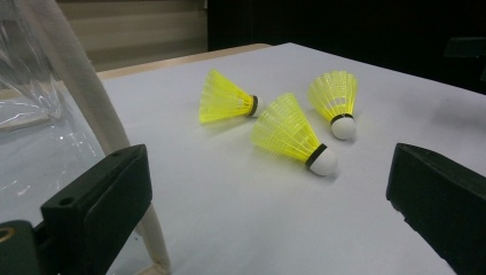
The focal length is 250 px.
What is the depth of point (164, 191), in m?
0.205
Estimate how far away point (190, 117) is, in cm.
30.9
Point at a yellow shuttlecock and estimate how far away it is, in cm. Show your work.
Location: (331, 93)
Opposite edges: (311, 104), (353, 105)
Apparent size = √((353 - 311)² + (105 - 104)²) = 42 px
True size ≈ 5.0 cm
Distance = focal length × true size / apparent size = 250 × 5.0 / 42 = 29.8 cm
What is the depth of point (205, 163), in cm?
23.8
